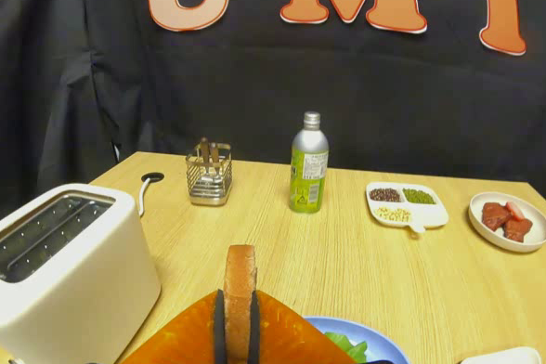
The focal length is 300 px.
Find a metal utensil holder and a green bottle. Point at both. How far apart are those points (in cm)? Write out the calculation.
Metal utensil holder: at (209, 175), depth: about 60.1 cm
Green bottle: at (308, 162), depth: about 51.3 cm
Offset in the image plane: about 18.0 cm
Depth offset = 60.1 - 51.3 = 8.8 cm
Total distance = sqrt(offset in the image plane^2 + depth offset^2) = sqrt(18.0^2 + 8.8^2) = 20.0 cm
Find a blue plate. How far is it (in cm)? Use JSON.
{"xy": [390, 354], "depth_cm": 22.1}
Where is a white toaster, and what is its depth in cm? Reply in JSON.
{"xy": [54, 280], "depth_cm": 17.4}
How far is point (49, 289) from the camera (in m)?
0.17
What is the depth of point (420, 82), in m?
0.64
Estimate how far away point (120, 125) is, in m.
1.04
